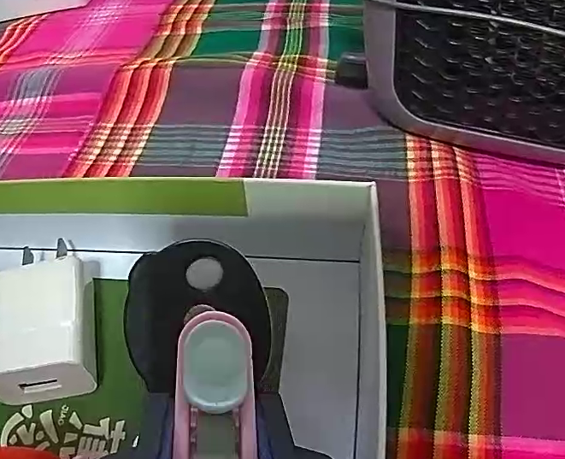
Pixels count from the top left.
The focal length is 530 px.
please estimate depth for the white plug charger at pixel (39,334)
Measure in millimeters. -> 132
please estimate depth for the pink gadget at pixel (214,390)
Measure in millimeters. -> 107
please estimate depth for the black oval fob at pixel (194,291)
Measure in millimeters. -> 137
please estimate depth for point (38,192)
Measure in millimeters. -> 158
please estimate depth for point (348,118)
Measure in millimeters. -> 223
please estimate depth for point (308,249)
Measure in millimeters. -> 167
